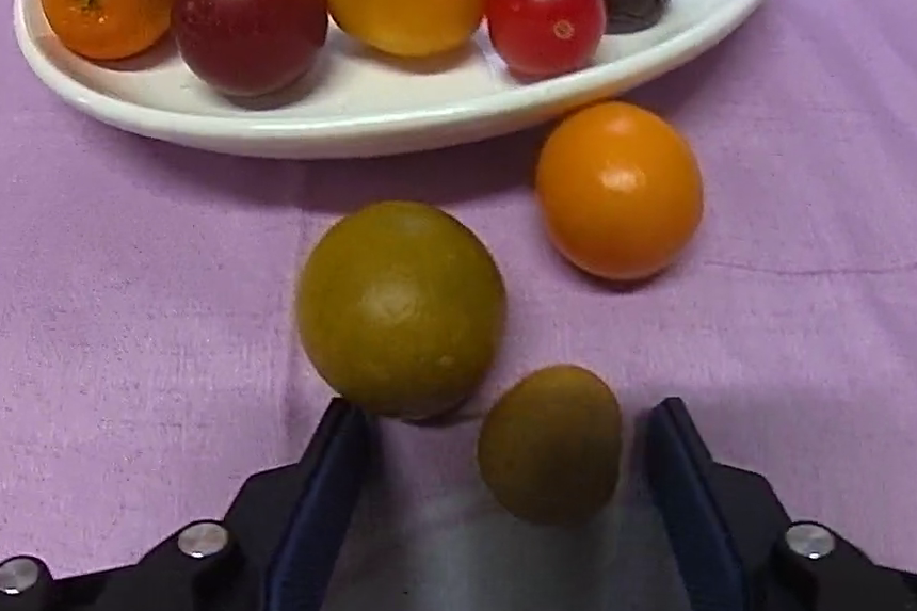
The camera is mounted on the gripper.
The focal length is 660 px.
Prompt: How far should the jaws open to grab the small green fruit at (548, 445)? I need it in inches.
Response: roughly 1.0 inches

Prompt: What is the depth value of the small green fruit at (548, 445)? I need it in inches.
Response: roughly 4.0 inches

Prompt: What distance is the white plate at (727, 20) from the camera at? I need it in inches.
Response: roughly 5.4 inches

